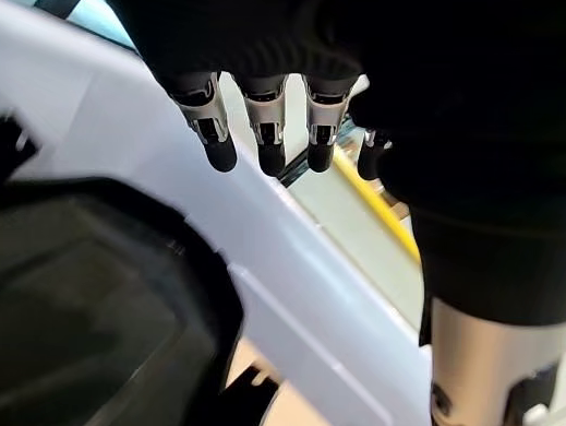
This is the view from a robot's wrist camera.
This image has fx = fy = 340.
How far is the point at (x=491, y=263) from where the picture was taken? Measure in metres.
0.061

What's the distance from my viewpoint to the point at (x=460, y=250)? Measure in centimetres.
6.3

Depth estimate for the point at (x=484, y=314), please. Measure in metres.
0.067

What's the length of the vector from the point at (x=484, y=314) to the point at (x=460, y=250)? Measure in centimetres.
1.6

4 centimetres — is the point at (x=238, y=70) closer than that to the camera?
nope

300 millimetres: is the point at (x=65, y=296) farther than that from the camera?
nope

